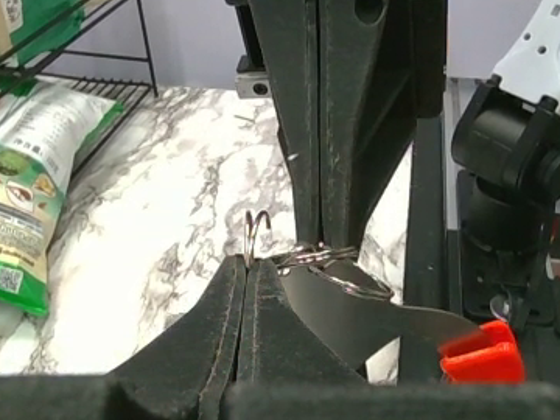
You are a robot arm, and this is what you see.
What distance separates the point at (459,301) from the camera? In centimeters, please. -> 50.2 centimeters
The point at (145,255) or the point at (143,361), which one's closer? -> The point at (143,361)
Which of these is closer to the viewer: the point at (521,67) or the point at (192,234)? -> The point at (521,67)
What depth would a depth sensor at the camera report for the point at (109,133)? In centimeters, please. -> 70.5 centimeters
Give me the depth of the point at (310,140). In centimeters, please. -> 17.1 centimeters
